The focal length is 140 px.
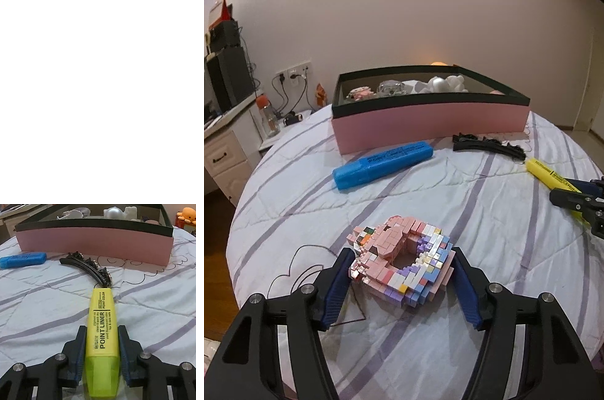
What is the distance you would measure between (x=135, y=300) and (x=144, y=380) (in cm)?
9.0

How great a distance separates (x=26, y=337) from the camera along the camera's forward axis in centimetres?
12.2

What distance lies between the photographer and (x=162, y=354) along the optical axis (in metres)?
0.101

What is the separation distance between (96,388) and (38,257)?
19.7cm

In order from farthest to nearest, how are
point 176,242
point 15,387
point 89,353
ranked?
point 176,242
point 89,353
point 15,387

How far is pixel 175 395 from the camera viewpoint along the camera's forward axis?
0.192 ft

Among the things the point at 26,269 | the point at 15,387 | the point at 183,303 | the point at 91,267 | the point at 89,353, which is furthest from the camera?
the point at 26,269

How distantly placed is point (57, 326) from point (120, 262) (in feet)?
0.406

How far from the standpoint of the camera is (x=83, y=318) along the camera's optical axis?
0.134 metres

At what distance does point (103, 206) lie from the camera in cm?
33.7

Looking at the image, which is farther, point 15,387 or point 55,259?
point 55,259

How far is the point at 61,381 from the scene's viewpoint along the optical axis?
6.7cm

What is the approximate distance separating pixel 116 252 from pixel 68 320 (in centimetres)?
12.2

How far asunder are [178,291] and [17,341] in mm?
183

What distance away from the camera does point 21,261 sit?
0.202 metres

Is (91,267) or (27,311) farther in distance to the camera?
(91,267)

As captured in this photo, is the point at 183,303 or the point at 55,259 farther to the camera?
the point at 55,259

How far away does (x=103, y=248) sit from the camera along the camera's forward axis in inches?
7.73

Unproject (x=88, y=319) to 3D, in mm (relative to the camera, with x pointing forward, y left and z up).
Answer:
(121, 8, -15)

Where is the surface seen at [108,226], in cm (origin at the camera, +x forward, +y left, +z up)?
(16.9, -1.3, 10.1)

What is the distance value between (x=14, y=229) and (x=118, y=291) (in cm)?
119.5

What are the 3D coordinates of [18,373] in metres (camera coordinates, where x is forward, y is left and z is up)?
(0.061, 0.044, -0.040)

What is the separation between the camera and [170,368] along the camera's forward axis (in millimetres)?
69
